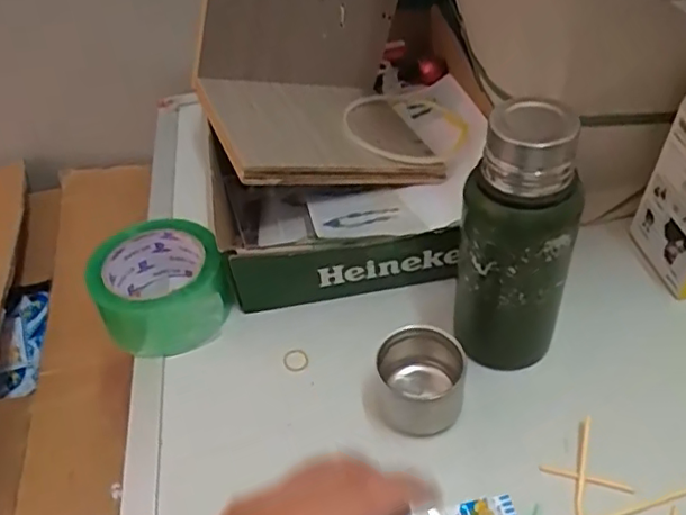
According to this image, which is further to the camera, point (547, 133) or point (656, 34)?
point (656, 34)

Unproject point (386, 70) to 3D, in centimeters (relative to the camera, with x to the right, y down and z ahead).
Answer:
(5.0, -21.7, 77.3)

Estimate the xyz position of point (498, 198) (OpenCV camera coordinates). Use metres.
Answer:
(0.097, -0.037, 0.416)

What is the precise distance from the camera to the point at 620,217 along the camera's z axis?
613 millimetres

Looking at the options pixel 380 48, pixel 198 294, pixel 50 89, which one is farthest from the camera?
pixel 380 48

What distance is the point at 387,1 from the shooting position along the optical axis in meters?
0.704

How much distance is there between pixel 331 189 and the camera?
614mm

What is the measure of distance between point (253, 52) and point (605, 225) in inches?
15.62

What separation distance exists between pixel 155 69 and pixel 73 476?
0.411m

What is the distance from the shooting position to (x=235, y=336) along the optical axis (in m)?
0.552

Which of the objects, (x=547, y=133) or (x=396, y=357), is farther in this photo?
(x=396, y=357)

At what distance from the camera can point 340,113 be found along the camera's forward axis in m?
0.678

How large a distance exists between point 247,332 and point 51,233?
53.8 centimetres

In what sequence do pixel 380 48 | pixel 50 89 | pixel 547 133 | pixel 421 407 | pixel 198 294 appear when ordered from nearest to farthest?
pixel 547 133 < pixel 421 407 < pixel 198 294 < pixel 50 89 < pixel 380 48

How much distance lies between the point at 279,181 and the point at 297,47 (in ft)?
0.788

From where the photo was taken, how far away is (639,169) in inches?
22.90

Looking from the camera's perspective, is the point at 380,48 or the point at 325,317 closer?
the point at 325,317

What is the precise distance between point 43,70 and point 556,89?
1.502 feet

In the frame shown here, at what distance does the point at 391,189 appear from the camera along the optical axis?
635mm

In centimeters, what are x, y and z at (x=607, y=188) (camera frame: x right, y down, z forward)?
(23.3, -6.1, 58.7)

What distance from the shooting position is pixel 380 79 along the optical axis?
0.781 metres

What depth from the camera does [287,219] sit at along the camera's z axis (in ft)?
1.983

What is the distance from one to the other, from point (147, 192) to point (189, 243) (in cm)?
34.5
